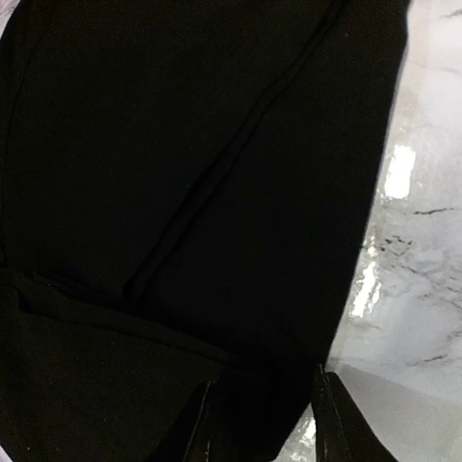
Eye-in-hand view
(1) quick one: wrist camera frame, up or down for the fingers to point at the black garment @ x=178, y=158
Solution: up
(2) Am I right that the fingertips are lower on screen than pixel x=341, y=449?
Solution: no
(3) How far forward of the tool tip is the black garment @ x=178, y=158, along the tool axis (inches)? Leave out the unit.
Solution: 2.2
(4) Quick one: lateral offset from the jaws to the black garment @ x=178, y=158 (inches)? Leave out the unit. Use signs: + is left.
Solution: +1.1
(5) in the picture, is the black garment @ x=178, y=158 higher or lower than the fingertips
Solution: higher
